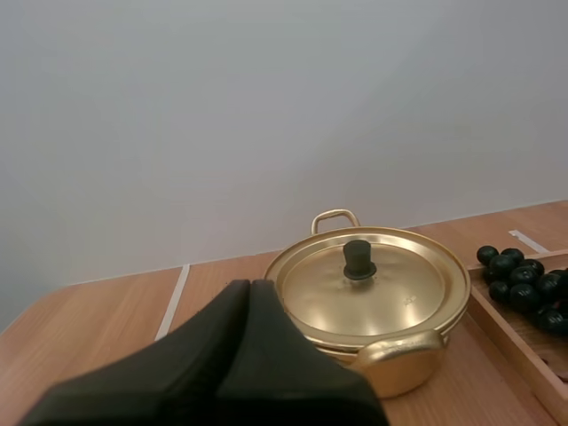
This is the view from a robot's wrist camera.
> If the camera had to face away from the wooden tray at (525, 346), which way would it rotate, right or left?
left
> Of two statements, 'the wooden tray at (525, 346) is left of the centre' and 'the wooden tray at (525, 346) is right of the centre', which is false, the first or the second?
the first
